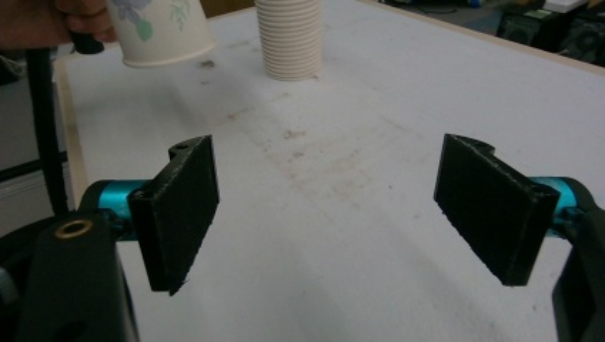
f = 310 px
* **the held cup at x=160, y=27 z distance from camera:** 204 millimetres.
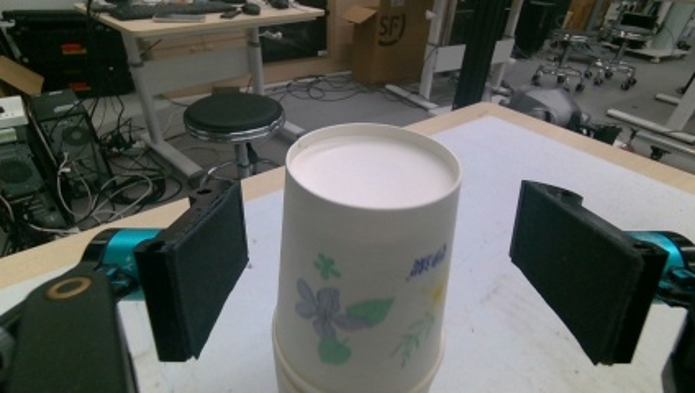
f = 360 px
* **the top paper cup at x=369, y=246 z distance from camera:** 94 millimetres.
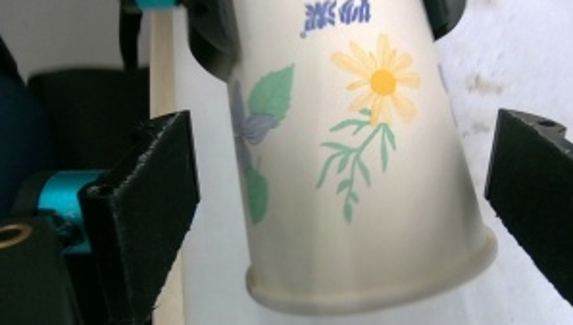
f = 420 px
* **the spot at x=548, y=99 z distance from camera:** 232 millimetres.
